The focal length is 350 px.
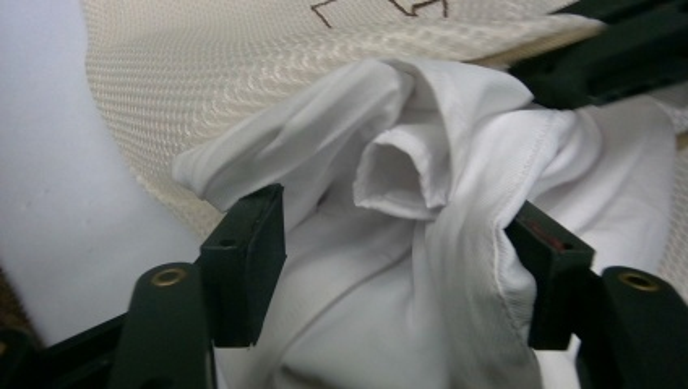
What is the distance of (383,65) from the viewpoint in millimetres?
73

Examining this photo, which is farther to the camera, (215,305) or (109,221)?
(109,221)

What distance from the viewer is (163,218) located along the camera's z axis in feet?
0.585

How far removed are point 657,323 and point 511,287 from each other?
0.022 m

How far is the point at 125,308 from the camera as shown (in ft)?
0.541

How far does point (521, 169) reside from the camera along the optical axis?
0.076 metres

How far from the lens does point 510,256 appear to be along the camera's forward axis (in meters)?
0.072

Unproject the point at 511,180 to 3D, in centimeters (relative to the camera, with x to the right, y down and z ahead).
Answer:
(3.6, -0.3, 7.5)

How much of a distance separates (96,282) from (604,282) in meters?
0.198

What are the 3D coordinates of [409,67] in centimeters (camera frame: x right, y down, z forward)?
(1.4, -2.7, 7.3)

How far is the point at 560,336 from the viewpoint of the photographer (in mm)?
69

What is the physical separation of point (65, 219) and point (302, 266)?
13.5 cm

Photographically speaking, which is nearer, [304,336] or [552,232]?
[552,232]

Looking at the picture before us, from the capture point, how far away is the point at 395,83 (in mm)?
73

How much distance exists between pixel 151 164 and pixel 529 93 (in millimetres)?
141

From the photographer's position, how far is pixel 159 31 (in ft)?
0.656

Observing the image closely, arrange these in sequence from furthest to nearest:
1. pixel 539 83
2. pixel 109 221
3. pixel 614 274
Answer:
pixel 109 221 → pixel 539 83 → pixel 614 274

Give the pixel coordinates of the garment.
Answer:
[390, 162]
